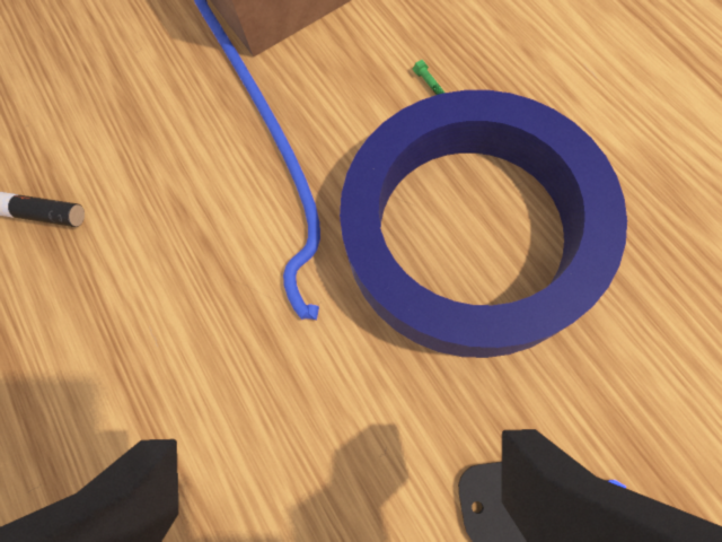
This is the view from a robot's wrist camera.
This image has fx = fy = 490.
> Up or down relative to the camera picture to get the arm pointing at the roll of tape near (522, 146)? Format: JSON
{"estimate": "up"}
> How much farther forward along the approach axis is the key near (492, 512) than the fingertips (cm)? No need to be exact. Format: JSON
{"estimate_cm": 4}
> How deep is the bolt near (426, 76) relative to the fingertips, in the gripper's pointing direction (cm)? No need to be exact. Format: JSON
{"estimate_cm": 11}
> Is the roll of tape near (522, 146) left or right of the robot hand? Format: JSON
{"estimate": "right"}
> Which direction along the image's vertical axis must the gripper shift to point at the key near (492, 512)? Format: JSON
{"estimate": "down"}
